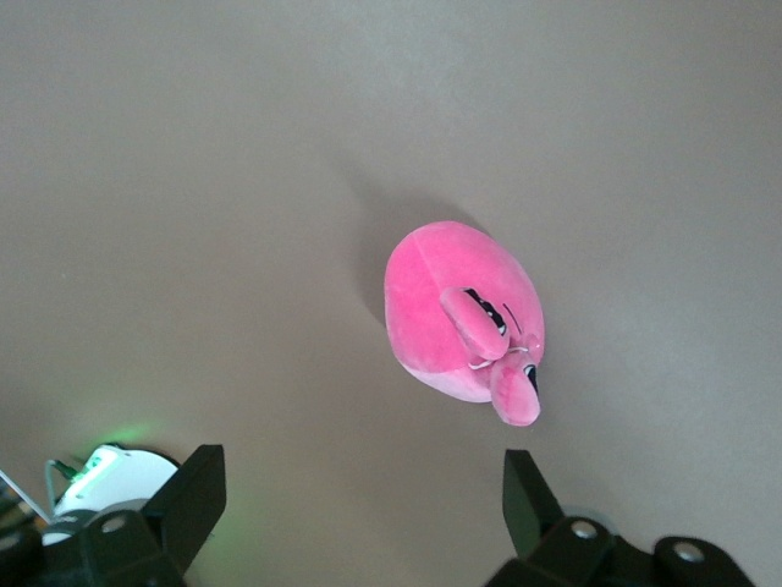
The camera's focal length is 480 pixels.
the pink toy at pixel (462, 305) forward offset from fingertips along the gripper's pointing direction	19 centimetres
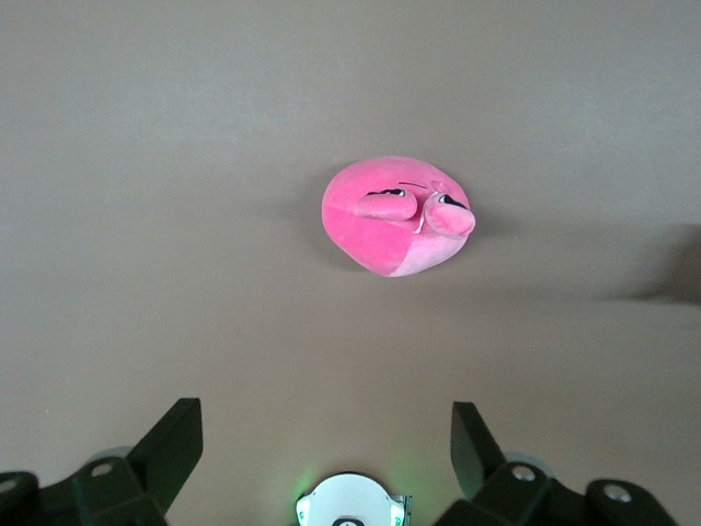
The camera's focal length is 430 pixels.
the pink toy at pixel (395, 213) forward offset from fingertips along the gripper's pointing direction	26 centimetres
